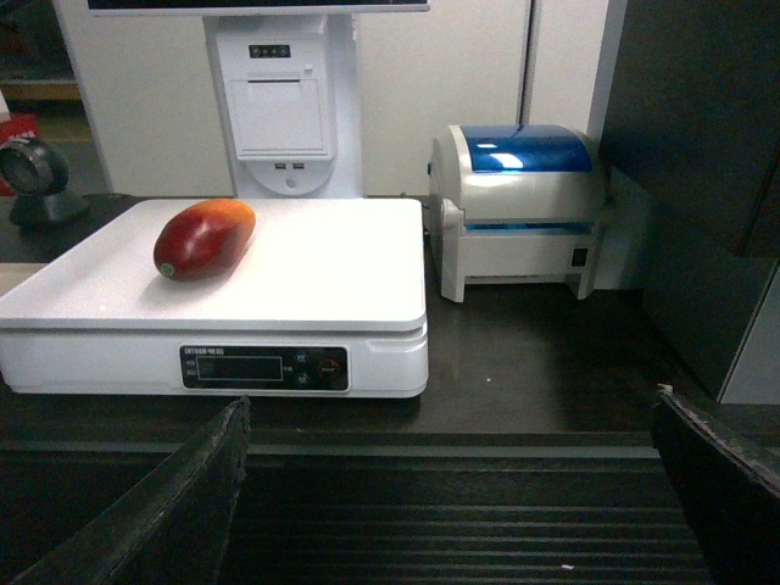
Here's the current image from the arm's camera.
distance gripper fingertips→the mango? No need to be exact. Approx. 35 cm.
